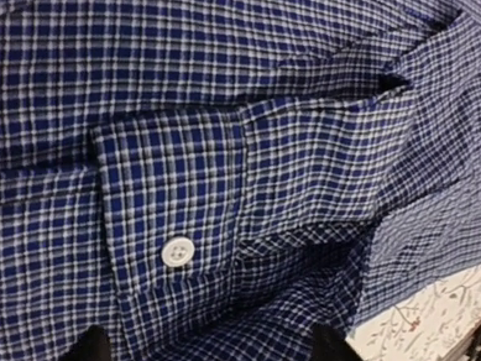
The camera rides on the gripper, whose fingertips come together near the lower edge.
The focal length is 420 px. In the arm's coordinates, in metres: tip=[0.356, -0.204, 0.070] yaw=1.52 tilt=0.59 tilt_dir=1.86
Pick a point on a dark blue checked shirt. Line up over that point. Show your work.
Dark blue checked shirt: at (276, 55)
Spot straight below the gripper: (125, 250)
Gap right in the picture ~ 0.072 m
Gap up in the picture ~ 0.063 m
Picture right, in the arm's axes = (cos(yaw), sin(yaw)) = (cos(1.52), sin(1.52)) = (0.051, 0.999)
Picture up, in the arm's axes = (-sin(yaw), cos(yaw)) = (-0.999, 0.051)
Move = gap right * picture right + gap up * picture up = 0.072 * (0.051, 0.999) + 0.063 * (-0.999, 0.051) = (-0.059, 0.075) m
Target = tip + move = (0.356, -0.204) + (-0.059, 0.075) = (0.297, -0.129) m
Length of the move = sqrt((-0.059)**2 + 0.075**2) = 0.095 m
Lined up before moving (within 0.02 m)? 0.095 >= 0.02, so no
